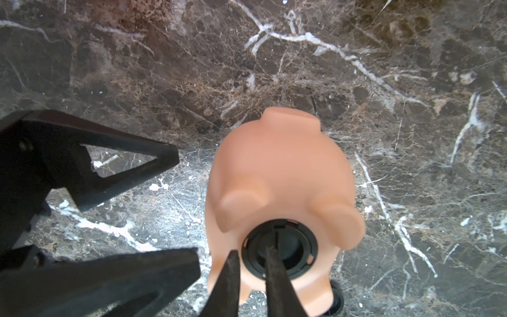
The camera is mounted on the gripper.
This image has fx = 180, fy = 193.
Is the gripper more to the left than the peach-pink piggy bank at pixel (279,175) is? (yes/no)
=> Yes.
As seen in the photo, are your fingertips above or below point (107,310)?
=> In the photo, the fingertips are above point (107,310).
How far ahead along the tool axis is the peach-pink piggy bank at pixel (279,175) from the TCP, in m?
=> It's 0.014 m.
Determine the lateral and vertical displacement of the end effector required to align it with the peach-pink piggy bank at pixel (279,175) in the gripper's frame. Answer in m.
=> Shift 0.013 m right and 0.040 m up.
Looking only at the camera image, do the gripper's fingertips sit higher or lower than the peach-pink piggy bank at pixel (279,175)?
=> In the camera image, the gripper's fingertips appear lower than the peach-pink piggy bank at pixel (279,175).
